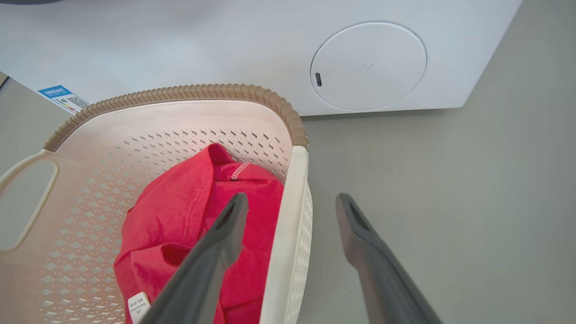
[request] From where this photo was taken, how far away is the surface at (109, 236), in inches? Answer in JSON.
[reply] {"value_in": 9.6}
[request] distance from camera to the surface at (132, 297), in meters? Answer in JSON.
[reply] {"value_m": 0.181}
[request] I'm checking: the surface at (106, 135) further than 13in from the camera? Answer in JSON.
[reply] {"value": false}
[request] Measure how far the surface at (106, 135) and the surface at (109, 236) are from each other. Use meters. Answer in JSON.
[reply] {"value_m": 0.116}
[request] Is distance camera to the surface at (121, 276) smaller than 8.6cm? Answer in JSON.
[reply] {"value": false}
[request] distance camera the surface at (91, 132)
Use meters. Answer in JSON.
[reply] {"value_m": 0.203}
